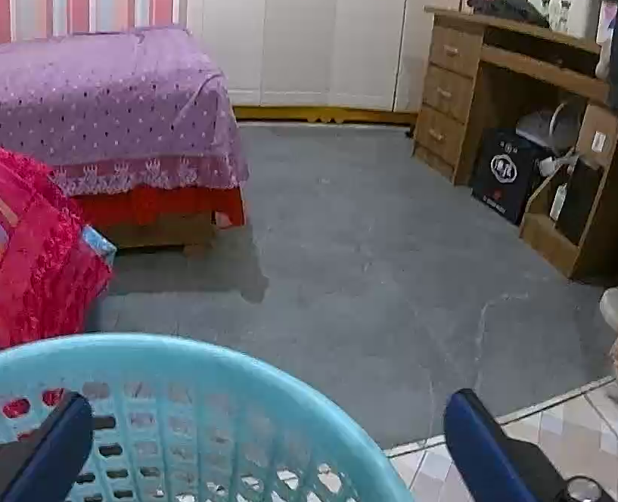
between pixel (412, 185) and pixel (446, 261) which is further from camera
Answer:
Pixel (412, 185)
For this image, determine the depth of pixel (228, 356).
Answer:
0.7 ft
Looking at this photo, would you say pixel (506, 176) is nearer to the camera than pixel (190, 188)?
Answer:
No
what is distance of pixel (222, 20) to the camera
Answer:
6.9 ft
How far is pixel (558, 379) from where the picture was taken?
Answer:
3.1 ft
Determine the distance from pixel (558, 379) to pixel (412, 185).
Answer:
3.6 ft
